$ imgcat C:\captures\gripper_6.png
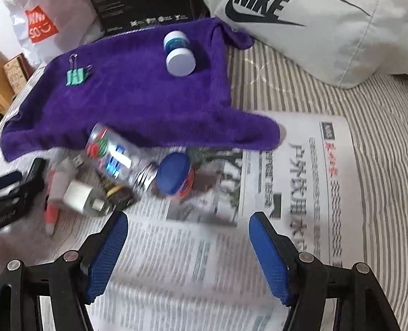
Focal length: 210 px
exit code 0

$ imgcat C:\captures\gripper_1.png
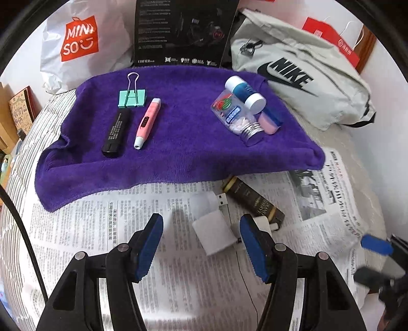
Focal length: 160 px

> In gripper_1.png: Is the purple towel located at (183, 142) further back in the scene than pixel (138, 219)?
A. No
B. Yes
B. Yes
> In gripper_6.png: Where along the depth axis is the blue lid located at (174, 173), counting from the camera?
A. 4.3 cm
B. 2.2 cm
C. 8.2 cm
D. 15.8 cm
D. 15.8 cm
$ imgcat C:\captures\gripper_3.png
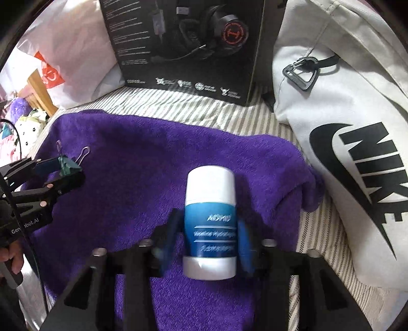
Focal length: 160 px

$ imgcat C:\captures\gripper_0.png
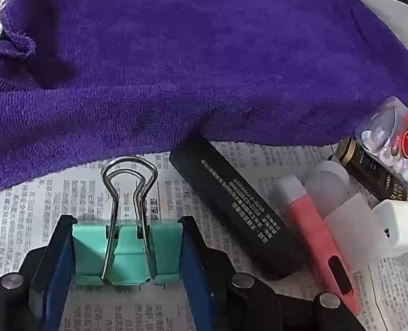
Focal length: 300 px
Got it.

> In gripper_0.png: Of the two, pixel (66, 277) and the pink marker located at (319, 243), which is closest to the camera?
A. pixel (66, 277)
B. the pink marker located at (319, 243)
A. pixel (66, 277)
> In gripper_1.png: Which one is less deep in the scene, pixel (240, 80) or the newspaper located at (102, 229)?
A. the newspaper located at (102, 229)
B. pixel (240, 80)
A. the newspaper located at (102, 229)
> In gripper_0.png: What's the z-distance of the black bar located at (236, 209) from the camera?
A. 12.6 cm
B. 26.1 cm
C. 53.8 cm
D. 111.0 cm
A. 12.6 cm
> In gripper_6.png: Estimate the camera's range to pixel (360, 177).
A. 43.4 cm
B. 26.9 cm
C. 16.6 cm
C. 16.6 cm
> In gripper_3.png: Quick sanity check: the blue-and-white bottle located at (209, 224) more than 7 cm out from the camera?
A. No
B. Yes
B. Yes
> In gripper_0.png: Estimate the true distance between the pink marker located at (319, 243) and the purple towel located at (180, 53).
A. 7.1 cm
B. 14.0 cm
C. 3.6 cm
B. 14.0 cm
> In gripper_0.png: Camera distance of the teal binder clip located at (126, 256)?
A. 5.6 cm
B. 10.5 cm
B. 10.5 cm
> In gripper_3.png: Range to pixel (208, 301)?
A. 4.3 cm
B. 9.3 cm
B. 9.3 cm
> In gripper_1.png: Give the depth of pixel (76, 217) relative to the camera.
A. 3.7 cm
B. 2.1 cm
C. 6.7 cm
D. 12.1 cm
D. 12.1 cm
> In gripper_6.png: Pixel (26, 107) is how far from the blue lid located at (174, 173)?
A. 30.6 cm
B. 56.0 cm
A. 30.6 cm
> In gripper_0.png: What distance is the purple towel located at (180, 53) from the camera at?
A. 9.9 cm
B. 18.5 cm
B. 18.5 cm
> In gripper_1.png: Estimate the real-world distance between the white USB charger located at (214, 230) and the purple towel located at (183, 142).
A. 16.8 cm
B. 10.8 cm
B. 10.8 cm
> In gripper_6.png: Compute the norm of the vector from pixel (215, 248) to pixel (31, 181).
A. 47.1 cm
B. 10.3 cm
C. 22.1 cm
C. 22.1 cm
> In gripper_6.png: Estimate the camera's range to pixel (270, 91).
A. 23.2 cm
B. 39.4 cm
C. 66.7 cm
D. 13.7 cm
A. 23.2 cm
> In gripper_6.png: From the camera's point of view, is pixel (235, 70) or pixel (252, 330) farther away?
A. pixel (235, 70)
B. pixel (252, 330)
A. pixel (235, 70)
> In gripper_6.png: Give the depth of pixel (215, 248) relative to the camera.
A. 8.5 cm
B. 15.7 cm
B. 15.7 cm
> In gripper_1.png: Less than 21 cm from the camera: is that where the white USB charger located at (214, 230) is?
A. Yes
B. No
A. Yes
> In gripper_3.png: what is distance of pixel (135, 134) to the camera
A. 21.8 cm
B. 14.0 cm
B. 14.0 cm
